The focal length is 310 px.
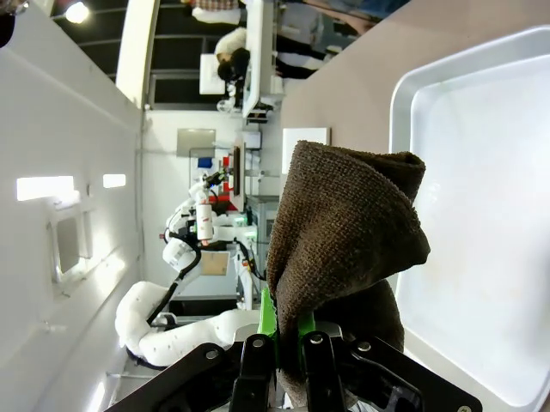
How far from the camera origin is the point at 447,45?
0.30m

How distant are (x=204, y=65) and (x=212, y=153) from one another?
5.538 ft

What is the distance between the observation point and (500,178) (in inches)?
9.75

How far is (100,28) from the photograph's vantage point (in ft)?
14.49

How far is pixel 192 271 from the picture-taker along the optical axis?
123.3 cm

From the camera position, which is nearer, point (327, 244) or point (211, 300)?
point (327, 244)

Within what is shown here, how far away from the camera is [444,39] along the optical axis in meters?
0.30

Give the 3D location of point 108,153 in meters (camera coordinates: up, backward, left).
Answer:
(0.824, -3.900, 2.316)

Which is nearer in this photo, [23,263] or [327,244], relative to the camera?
[327,244]

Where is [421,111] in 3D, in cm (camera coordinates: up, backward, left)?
(13.2, -36.5, -19.1)

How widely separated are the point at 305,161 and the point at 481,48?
0.26 m

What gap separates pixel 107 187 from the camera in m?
3.89

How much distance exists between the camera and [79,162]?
297.0 centimetres

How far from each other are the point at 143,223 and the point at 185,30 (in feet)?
12.73

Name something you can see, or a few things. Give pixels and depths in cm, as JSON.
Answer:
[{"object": "cloth", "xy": [344, 233], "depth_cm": 11.1}]

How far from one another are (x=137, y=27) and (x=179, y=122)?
2058 millimetres

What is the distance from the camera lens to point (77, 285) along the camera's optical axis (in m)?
2.80

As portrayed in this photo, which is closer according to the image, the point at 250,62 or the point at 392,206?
the point at 392,206
